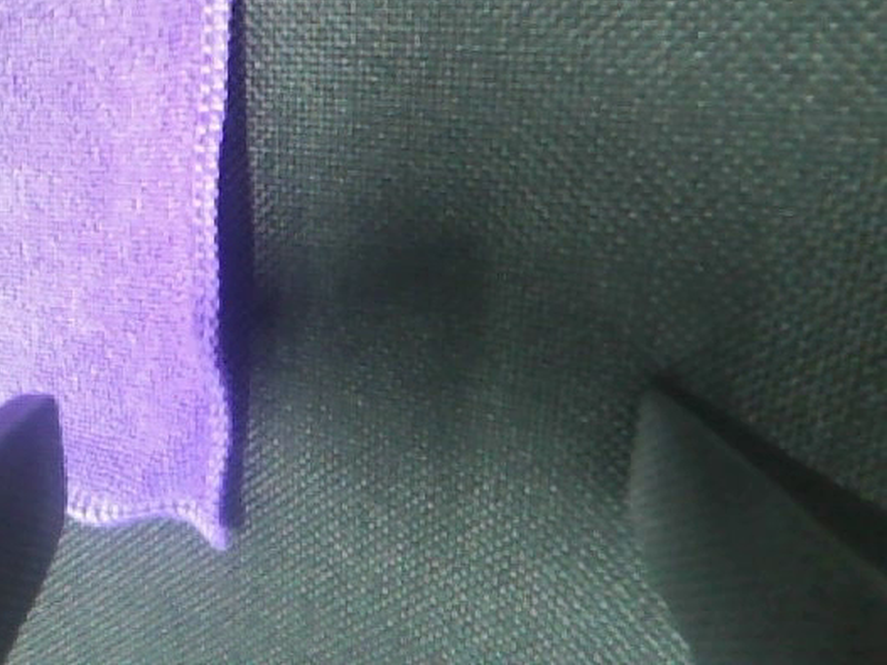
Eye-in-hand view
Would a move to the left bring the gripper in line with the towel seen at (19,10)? yes
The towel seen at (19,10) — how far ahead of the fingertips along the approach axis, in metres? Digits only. 0.040
